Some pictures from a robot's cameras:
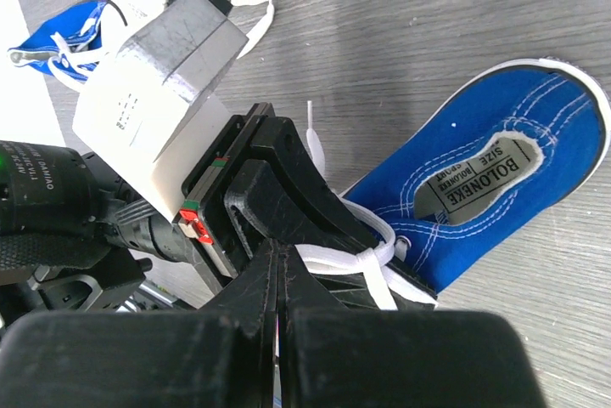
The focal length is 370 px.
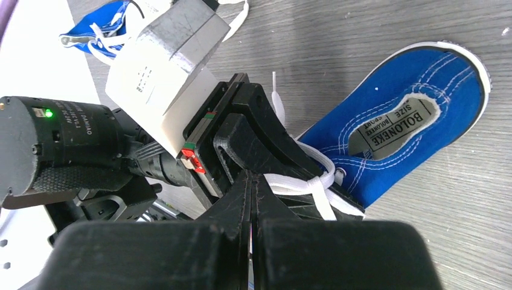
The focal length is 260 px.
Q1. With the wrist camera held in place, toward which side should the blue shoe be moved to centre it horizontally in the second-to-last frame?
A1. left

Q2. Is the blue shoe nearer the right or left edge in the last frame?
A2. right

